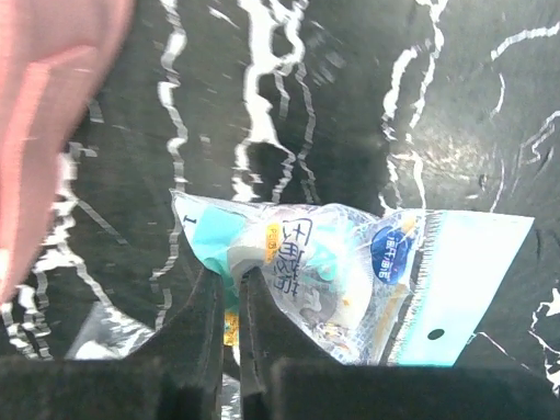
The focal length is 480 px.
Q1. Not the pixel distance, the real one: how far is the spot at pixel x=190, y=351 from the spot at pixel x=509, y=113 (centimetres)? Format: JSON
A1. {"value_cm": 16.1}

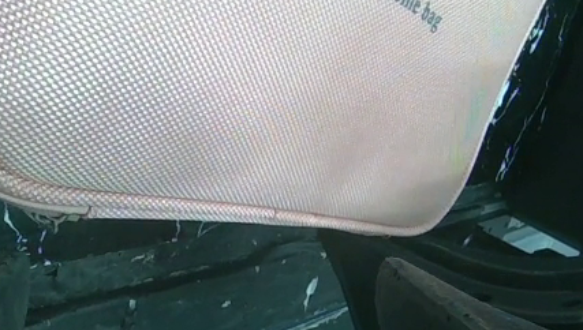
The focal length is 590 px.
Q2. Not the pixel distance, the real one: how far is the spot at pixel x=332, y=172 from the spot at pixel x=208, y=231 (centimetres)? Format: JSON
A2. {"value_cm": 14.6}

